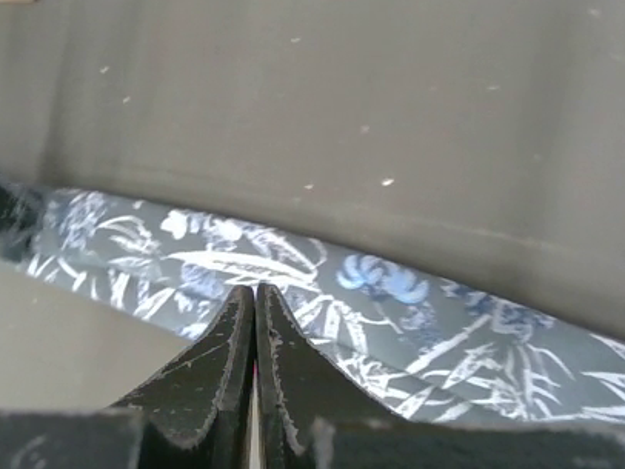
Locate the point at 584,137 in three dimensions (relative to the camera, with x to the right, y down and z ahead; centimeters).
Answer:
(8.1, -2.9, 18.4)

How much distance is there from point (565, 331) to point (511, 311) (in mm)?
16

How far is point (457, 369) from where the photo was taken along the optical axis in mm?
190

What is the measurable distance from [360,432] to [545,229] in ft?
0.555

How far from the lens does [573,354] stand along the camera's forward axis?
0.180 meters

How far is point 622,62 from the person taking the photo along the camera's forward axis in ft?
0.591

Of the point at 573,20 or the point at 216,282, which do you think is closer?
the point at 573,20

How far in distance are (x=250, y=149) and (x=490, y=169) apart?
9.1 cm

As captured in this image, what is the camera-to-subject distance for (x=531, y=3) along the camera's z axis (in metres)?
0.192

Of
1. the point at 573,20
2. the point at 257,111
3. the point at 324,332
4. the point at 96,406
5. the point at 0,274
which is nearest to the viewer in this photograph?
the point at 573,20

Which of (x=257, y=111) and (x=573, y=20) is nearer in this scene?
(x=573, y=20)

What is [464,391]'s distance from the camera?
19.2 cm

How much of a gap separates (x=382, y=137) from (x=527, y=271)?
0.065m

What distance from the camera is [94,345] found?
10.65 inches

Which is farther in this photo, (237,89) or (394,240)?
(237,89)

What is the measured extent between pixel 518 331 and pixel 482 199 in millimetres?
42

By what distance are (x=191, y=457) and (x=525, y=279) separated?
16.6 centimetres

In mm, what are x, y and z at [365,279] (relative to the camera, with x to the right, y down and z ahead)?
(17, 15, 202)

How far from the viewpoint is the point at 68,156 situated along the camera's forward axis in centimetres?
28.1

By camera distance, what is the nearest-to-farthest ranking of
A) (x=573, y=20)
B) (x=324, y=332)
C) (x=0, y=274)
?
(x=573, y=20), (x=324, y=332), (x=0, y=274)

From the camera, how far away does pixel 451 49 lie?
0.202m

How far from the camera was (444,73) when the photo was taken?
20.3 cm

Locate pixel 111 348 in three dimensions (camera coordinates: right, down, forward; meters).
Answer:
(-0.090, 0.051, 0.266)
